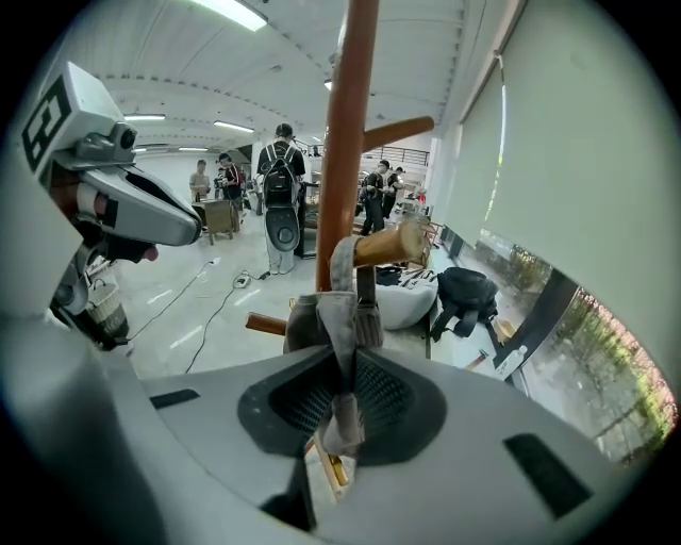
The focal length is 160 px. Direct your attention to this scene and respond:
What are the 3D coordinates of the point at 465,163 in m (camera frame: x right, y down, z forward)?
(1.622, -1.402, 1.627)

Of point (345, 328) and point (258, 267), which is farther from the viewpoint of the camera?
point (258, 267)

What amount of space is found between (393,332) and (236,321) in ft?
4.34

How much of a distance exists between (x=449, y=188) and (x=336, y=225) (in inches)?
121.68

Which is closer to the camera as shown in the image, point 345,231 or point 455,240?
point 345,231

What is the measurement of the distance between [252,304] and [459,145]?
12.223 ft

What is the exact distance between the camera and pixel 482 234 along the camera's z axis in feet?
3.57

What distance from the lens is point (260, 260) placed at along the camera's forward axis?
6.981 feet

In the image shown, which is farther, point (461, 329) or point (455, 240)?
point (455, 240)

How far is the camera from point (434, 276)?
1222mm

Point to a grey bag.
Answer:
[309,319]

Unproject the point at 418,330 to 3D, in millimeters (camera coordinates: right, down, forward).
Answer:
(644, 553, 1277)

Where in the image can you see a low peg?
(388, 246)

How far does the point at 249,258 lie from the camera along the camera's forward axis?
7.000ft

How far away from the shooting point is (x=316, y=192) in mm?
2132

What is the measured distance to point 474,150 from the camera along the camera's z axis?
1.33 metres

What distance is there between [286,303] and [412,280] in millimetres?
1145

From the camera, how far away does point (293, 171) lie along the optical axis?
1.42m

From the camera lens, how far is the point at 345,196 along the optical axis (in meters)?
0.13
